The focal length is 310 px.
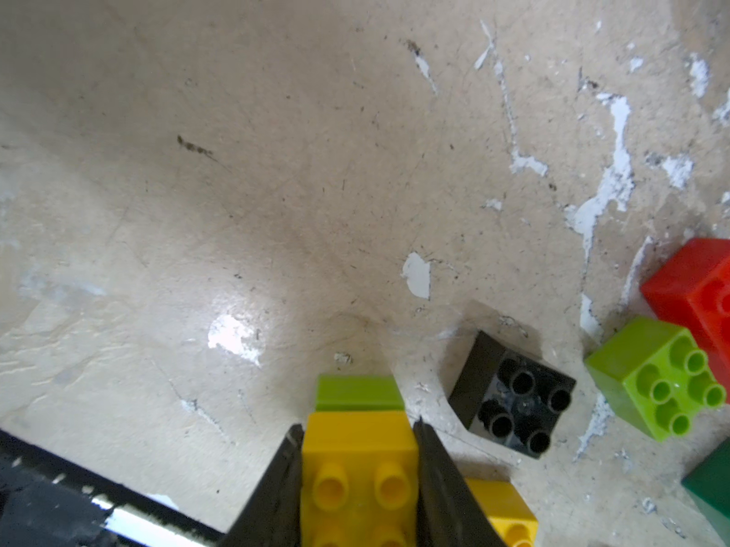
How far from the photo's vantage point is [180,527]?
125 millimetres

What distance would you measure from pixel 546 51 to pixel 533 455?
142 mm

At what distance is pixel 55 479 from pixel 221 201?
11.8 cm

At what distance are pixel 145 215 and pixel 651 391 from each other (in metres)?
0.19

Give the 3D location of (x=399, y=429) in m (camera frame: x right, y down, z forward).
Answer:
(0.010, 0.041, 0.087)

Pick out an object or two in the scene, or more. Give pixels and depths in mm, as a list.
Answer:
- lime green brick [360,393]: 113 mm
- yellow brick [357,473]: 78 mm

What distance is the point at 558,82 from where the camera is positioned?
0.385 feet

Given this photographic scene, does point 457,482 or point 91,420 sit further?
point 91,420

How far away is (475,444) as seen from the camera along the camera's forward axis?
13.4cm

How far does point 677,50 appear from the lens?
0.396 ft

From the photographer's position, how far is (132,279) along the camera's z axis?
0.11 metres

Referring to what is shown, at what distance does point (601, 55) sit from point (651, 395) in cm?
12.1

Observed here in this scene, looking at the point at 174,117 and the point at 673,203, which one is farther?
the point at 673,203

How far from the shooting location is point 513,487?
13.5 centimetres

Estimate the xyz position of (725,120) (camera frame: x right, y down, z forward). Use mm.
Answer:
(150, -60, 127)

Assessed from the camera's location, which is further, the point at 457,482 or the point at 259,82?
the point at 259,82

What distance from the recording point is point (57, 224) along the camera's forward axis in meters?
0.11

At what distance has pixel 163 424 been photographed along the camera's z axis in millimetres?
119
